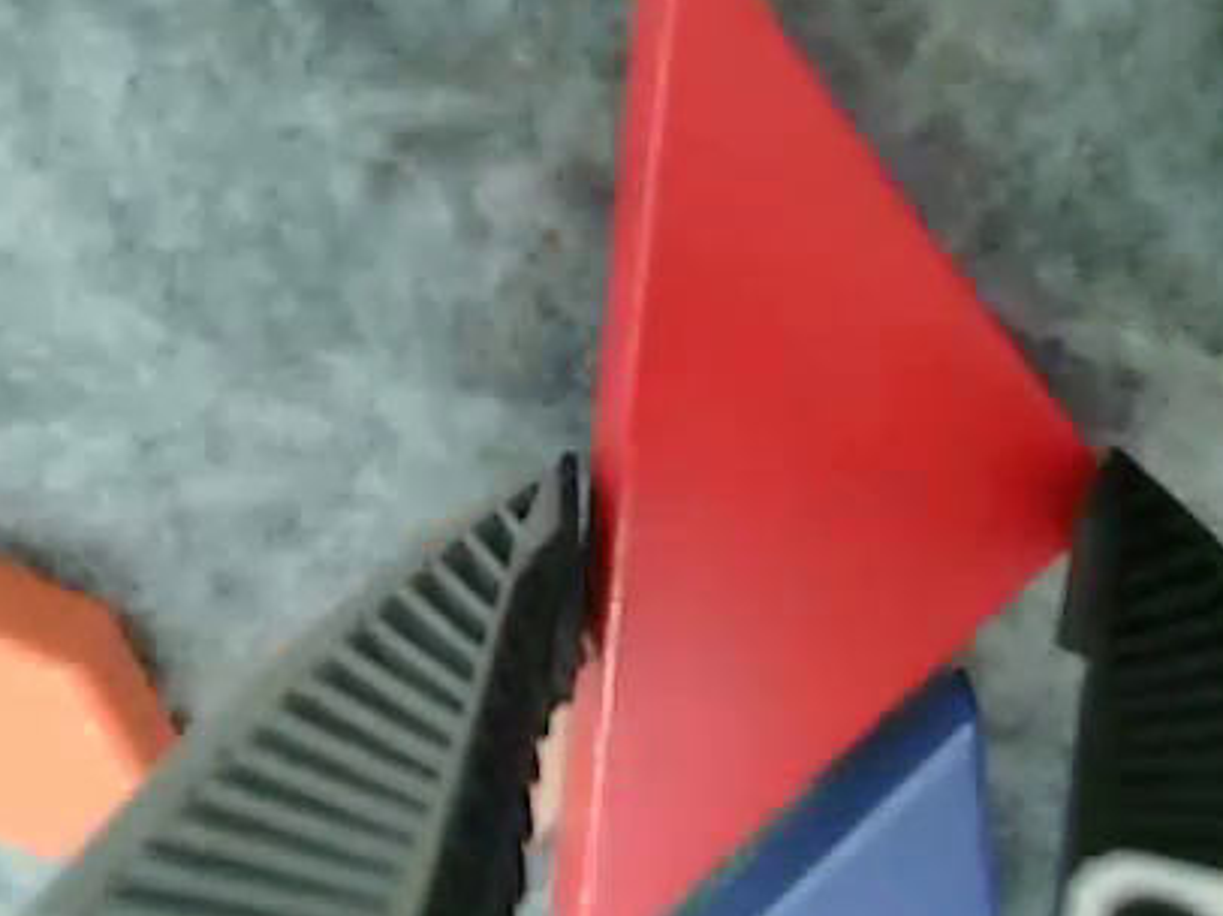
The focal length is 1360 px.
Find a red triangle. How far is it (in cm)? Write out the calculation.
Location: (838, 468)
Opposite edges: (598, 434), (1090, 476)
Apparent size = √((1090 − 598)² + (476 − 434)²) = 494 px
Actual size ≈ 4.2 cm
Distance = focal length × actual size / apparent size = 1360 × 4.2 / 494 = 11.6 cm
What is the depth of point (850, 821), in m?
0.13
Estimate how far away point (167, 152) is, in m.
0.11
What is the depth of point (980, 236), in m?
0.12
